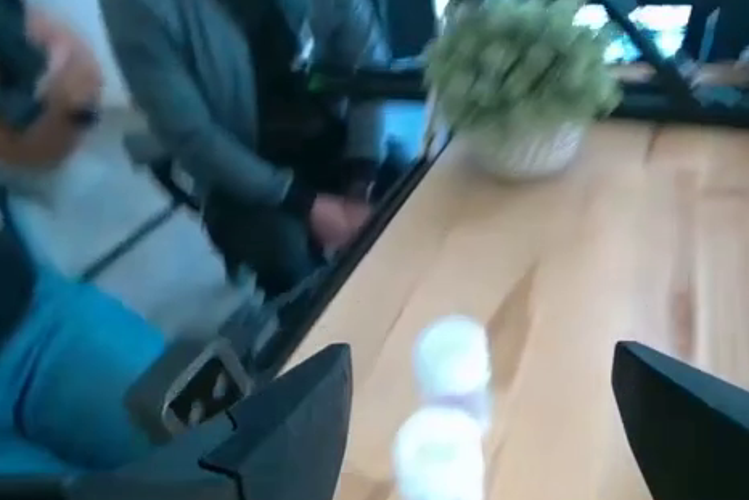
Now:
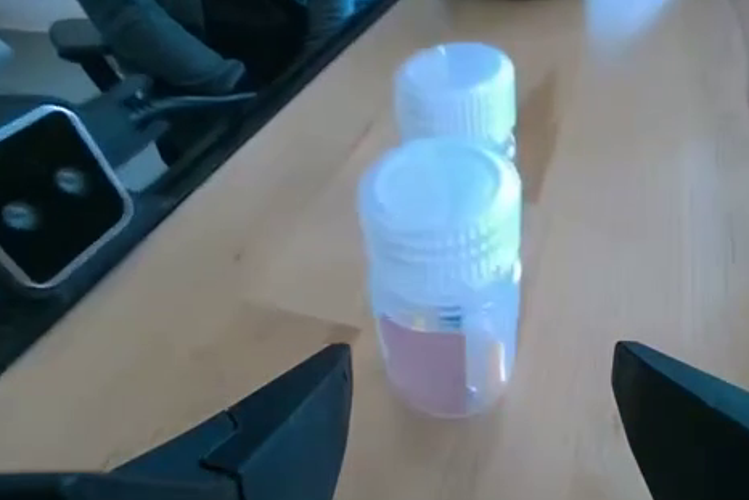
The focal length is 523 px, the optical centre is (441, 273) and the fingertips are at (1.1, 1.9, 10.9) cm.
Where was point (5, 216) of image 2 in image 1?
[188, 416]
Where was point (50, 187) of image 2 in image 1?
[209, 394]
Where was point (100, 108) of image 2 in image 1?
[236, 326]
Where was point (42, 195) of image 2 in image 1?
[204, 396]
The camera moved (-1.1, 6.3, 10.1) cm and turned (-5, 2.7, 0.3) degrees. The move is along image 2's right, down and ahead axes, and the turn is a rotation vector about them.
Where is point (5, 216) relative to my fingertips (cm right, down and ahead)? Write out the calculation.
Match in image 1: (188, 416)
Lens distortion: small
With the camera's turn undone = (188, 416) rotated by (5, -2.7, -0.3) degrees = (163, 372)
Shift in x = 163 - 5 = 158 px
Pixels from centre = 163 - 441 = -278 px
Depth = (focal length * move right - pixels from centre * move ahead) / shift = (523 * (-1.1) - (-278) * 10.1) / 158 = (-575.3 - (-2807.8)) / 158 = 2232.5 / 158 = 14.1 cm
Right of the camera ≈ -11.9 cm
Down from the camera ≈ -1.6 cm
From the fingertips = (right, down, depth) - fingertips = (-11.9, -1.6, 14.1) - (1.1, 1.9, 10.9) = (-13.0, -3.5, 3.2) cm
Between the fingers? no
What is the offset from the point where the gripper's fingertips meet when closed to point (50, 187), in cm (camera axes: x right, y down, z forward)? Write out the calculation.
Match in image 1: (209, 394)
Lens distortion: small
With the camera's turn undone = (209, 394) rotated by (5, -2.7, -0.3) degrees = (184, 350)
Shift in y = 350 - 187 = 163 px
Pixels from centre = 350 - 273 = 77 px
Depth = (focal length * move down - pixels from centre * move ahead) / shift = (523 * 6.3 - 77 * 10.1) / 163 = (3294.9 - 777.7) / 163 = 2517.2 / 163 = 15.4 cm
Right of the camera ≈ -11.7 cm
Down from the camera ≈ -2.6 cm
From the fingertips = (right, down, depth) - fingertips = (-11.7, -2.6, 15.4) - (1.1, 1.9, 10.9) = (-12.8, -4.5, 4.5) cm
Between the fingers? no
